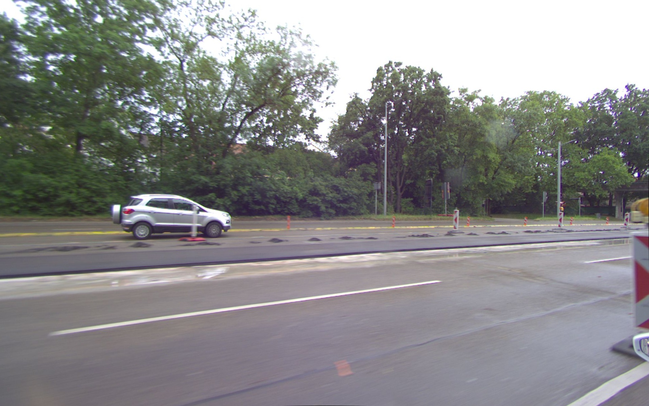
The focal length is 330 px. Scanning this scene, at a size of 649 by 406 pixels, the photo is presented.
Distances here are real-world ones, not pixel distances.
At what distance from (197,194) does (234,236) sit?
1110 centimetres

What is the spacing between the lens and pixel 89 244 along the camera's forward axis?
33.2 ft

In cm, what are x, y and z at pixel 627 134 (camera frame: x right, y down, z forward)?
(5108, -1162, 5657)

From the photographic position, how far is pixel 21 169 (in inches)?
726

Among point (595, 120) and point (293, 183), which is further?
point (595, 120)

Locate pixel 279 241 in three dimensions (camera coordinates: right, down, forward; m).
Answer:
(-1.65, 1.22, 11.65)

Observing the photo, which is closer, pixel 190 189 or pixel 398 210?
pixel 190 189

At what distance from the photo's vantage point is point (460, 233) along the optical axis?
17130 millimetres

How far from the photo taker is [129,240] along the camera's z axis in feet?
36.9

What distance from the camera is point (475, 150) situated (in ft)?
115

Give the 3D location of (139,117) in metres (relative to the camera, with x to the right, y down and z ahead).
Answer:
(-14.91, -6.69, 26.47)

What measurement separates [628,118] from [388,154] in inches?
1864

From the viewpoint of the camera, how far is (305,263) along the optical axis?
8444 millimetres

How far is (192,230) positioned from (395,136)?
2498 centimetres

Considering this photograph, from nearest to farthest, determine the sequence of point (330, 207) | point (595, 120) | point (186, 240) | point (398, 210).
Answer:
point (186, 240) → point (330, 207) → point (398, 210) → point (595, 120)

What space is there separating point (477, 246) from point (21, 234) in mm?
16606

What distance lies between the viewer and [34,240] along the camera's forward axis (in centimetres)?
1076

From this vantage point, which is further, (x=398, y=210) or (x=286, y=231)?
(x=398, y=210)

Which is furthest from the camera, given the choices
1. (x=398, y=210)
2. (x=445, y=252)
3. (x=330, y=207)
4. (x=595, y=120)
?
(x=595, y=120)

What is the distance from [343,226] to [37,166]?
18085mm

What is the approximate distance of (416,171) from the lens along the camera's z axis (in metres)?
34.5

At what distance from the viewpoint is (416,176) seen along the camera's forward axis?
3668 centimetres

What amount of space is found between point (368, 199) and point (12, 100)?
86.1 ft
